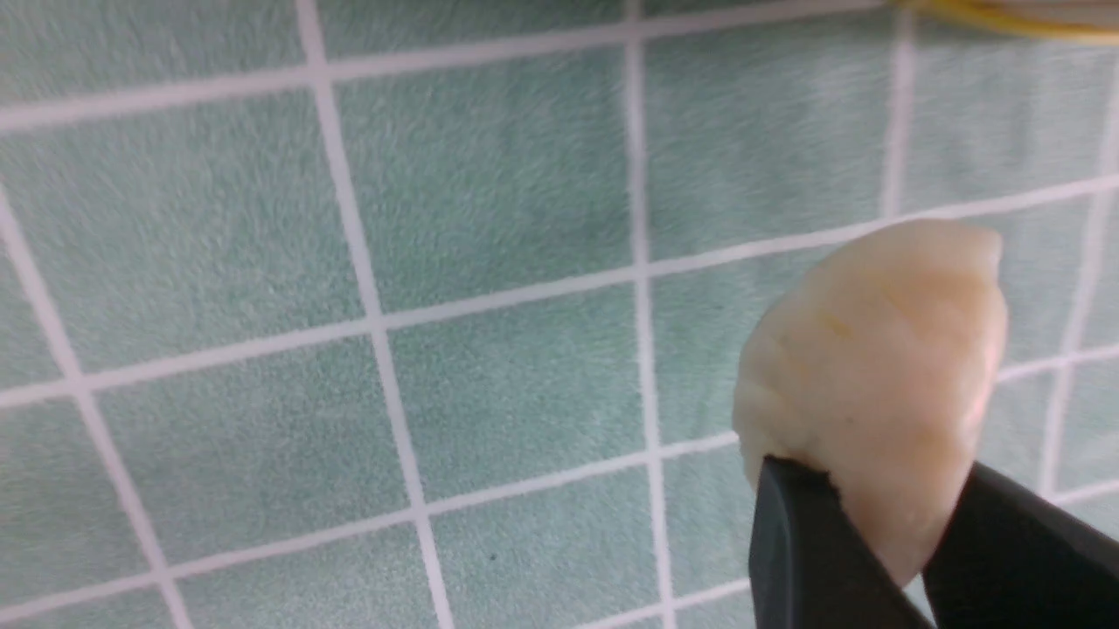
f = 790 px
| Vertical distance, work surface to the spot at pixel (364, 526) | 0 mm. |
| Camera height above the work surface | 130 mm. |
